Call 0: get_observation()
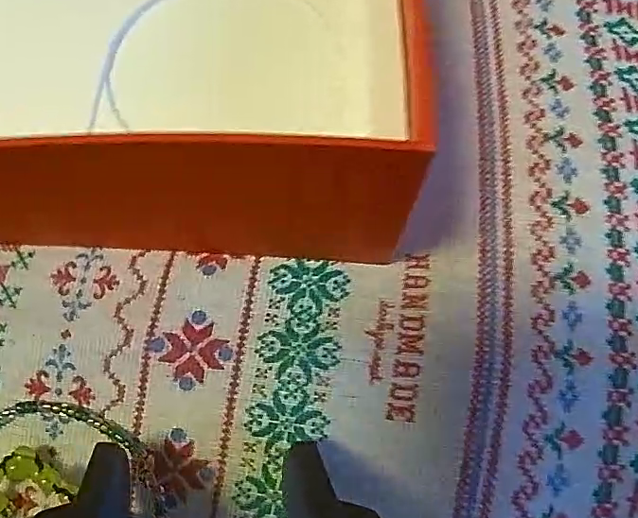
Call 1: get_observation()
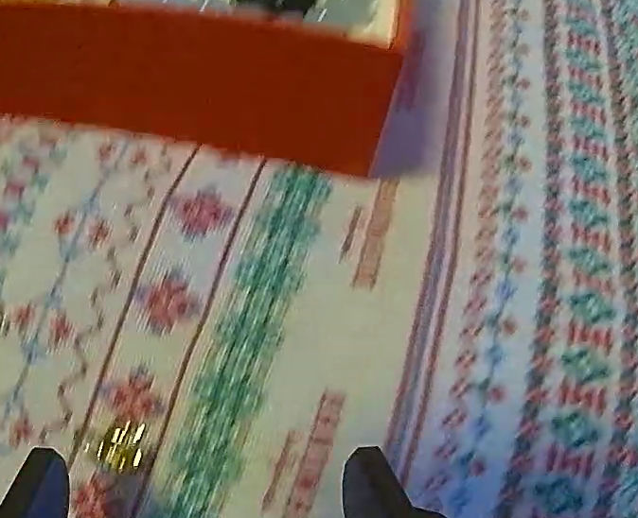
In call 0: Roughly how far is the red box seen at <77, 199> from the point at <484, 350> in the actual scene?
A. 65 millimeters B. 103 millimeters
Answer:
B
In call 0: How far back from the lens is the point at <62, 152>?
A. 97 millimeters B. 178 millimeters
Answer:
A
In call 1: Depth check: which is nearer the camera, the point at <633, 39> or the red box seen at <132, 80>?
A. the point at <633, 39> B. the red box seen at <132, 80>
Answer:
B
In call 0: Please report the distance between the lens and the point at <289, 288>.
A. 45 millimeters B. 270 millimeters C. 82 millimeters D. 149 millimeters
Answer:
D
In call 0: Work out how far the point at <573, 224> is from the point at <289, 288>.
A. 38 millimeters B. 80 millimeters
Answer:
B
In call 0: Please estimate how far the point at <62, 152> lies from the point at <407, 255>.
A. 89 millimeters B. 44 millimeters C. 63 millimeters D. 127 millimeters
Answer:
A
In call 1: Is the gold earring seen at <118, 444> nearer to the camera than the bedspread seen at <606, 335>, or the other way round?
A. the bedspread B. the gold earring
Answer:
B
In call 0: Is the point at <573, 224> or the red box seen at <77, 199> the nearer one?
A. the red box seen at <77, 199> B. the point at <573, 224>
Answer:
A
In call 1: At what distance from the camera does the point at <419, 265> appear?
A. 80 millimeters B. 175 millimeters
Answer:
B
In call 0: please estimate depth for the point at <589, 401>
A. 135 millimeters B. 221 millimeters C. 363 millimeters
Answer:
A
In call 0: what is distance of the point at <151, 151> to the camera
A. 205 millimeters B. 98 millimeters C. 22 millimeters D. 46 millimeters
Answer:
B
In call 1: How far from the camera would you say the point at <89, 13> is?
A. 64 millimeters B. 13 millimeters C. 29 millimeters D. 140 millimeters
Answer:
D
